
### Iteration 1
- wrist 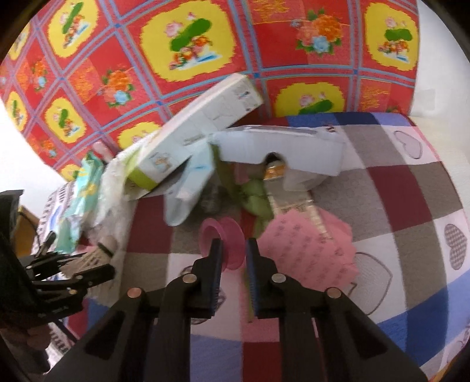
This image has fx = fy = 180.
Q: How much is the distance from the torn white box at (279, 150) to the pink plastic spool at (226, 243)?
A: About 8.6cm.
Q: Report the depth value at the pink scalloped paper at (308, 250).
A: About 11.3cm.

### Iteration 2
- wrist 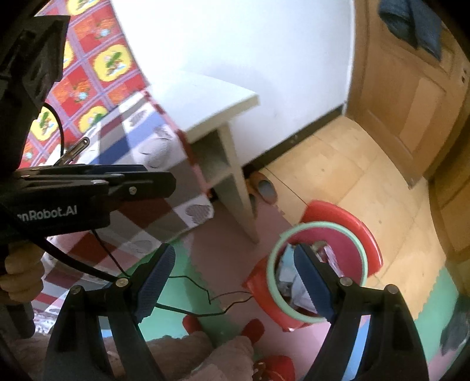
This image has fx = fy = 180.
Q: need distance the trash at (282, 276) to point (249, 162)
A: About 75.4cm.

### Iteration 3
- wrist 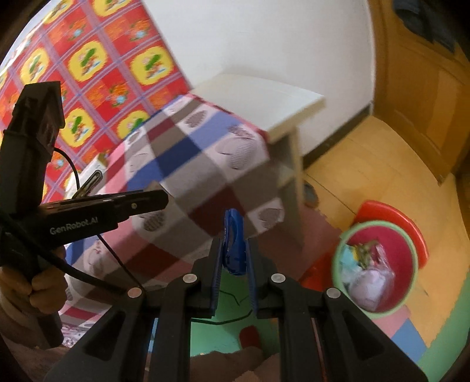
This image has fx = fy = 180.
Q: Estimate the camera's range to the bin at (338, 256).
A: About 33.8cm.
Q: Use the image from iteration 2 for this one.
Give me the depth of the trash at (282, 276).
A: About 41.6cm.
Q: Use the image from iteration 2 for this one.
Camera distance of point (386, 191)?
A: About 87.0cm.
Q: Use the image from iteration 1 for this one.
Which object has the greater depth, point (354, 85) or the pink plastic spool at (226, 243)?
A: Point (354, 85).
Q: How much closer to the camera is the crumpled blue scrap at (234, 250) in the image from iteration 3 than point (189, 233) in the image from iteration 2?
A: 88.5cm.
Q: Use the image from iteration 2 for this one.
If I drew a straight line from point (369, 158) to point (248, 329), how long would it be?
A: About 131.9cm.
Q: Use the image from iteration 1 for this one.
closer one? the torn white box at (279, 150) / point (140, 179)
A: The torn white box at (279, 150).
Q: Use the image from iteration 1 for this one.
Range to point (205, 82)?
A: About 20.8cm.
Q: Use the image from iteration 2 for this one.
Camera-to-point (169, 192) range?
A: About 12.2cm.
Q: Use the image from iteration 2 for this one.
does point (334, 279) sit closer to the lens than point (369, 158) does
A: Yes.
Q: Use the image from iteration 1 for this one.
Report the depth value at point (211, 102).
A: About 17.3cm.
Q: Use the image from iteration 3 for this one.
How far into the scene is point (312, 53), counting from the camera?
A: About 58.0cm.
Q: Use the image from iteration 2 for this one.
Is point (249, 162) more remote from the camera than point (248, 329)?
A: Yes.
